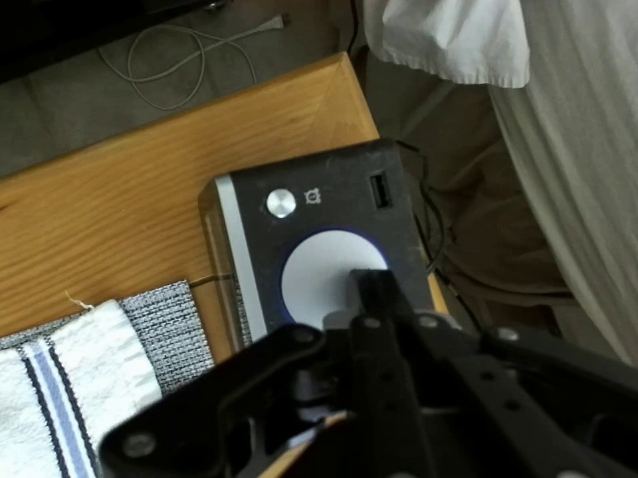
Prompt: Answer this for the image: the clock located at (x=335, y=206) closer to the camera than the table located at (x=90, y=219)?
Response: yes

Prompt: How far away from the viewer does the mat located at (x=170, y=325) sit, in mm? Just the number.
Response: 235

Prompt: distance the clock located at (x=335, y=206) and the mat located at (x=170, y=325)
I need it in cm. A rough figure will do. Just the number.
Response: 11

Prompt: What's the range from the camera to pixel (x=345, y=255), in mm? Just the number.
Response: 178

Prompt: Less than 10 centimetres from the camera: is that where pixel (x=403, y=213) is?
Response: no

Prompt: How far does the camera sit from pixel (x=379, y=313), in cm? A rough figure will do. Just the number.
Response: 14

